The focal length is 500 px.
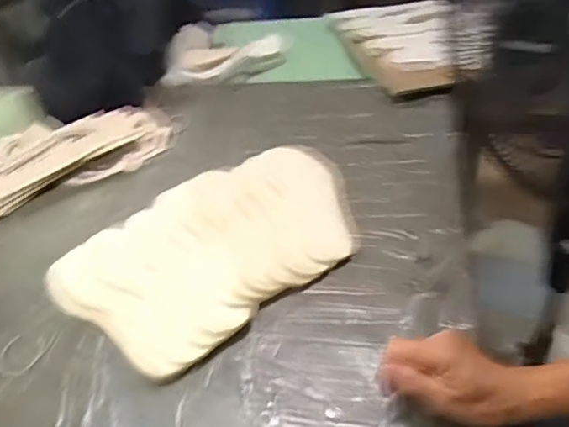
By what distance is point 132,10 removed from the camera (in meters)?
0.989

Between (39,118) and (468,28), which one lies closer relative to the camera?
(39,118)

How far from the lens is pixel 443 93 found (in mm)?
823

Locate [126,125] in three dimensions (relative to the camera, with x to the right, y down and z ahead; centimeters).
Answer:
(-27.1, -15.1, 84.5)

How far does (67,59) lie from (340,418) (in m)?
0.777

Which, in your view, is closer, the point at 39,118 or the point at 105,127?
the point at 105,127

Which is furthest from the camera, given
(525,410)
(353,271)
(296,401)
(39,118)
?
(39,118)

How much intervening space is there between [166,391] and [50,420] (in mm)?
122

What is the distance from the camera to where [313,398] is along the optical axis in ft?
1.525

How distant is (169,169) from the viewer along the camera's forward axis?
30.66 inches

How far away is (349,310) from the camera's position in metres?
0.535

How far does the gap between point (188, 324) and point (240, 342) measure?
2.31 inches

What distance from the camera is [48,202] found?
75.0 cm

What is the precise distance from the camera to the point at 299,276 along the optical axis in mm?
563

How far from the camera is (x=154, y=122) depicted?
2.839ft

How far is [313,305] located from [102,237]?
0.303 meters

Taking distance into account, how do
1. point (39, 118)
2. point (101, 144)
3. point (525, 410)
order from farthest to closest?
point (39, 118)
point (101, 144)
point (525, 410)

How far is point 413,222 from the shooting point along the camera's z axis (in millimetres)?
622

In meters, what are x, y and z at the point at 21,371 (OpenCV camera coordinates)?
(-0.286, 0.173, 0.529)

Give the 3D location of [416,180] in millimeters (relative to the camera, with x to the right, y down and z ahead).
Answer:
(175, -44, 679)

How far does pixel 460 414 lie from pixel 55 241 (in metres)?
0.553

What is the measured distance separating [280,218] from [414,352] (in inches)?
10.62
